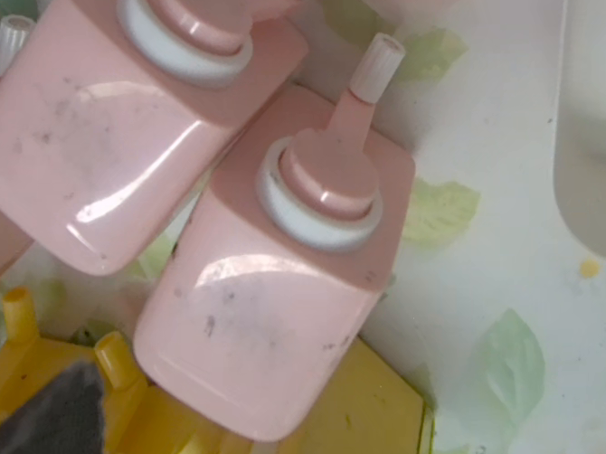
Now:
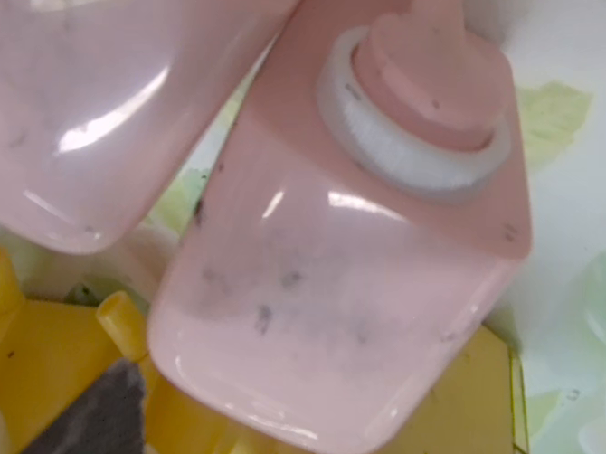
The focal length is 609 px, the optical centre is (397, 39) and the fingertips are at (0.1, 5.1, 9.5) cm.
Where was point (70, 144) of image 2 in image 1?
[100, 200]
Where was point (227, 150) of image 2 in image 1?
[195, 212]
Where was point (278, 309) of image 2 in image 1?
[219, 319]
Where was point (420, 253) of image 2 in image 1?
[313, 286]
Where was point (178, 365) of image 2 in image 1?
[152, 354]
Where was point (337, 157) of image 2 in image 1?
[263, 220]
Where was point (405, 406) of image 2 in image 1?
[306, 402]
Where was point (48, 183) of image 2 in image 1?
[83, 222]
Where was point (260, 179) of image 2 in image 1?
[213, 231]
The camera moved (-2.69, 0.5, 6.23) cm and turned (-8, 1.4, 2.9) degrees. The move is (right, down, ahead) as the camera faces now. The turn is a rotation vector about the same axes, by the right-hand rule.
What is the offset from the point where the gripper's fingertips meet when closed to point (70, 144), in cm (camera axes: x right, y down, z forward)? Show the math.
In image 1: (100, 200)
Lens distortion: small
Without the rotation = (100, 200) rotated by (8, -1.4, -2.9) degrees = (96, 128)
Disparity in x = 96 − 70 = 26 px
Pixels from centre = 96 − 397 = -301 px
Depth = (focal length × move right − pixels from centre × move ahead) ÷ disparity = (609 × (-2.69) − (-301) × 6.23) ÷ 26 = (-1638.21 − (-1875.23)) ÷ 26 = 237.02 ÷ 26 = 9.1 cm
Right of the camera = (x − centre x) × depth ÷ focal length = (70 − 397) × 9.1 ÷ 609 = -4.9 cm
Down from the camera = (y − centre y) × depth ÷ focal length = (144 − 39) × 9.1 ÷ 609 = 1.6 cm
Offset = (right, down, depth) − fingertips = (-4.9, 1.6, 9.1) − (0.1, 5.1, 9.5) = (-5.0, -3.5, -0.4) cm
Would closing now pinch that exact spot? no
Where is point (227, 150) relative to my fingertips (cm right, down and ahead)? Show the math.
In image 1: (195, 212)
Lens distortion: small
Without the rotation = (195, 212) rotated by (8, -1.4, -2.9) degrees = (191, 134)
Disparity in x = 191 − 227 = -36 px
Pixels from centre = 191 − 397 = -206 px
Depth = (focal length × move right − pixels from centre × move ahead) ÷ disparity = (609 × (-2.69) − (-206) × 6.23) ÷ (-36) = (-1638.21 − (-1283.38)) ÷ (-36) = -354.83 ÷ (-36) = 9.9 cm
Right of the camera = (x − centre x) × depth ÷ focal length = (227 − 397) × 9.9 ÷ 609 = -2.8 cm
Down from the camera = (y − centre y) × depth ÷ focal length = (150 − 39) × 9.9 ÷ 609 = 1.8 cm
Offset = (right, down, depth) − fingertips = (-2.8, 1.8, 9.9) − (0.1, 5.1, 9.5) = (-2.9, -3.3, 0.4) cm
Would closing now pinch that exact spot? no
